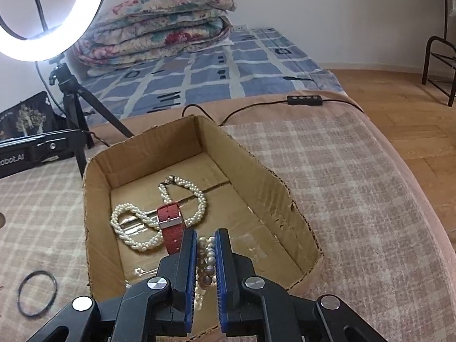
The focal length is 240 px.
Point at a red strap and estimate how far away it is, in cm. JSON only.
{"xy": [169, 216], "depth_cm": 20.3}
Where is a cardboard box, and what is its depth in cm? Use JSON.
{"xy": [248, 200], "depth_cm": 26.3}
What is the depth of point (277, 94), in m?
0.469
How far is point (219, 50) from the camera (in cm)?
89.7
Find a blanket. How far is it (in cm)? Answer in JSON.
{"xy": [185, 18], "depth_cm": 85.6}
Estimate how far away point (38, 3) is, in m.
0.219
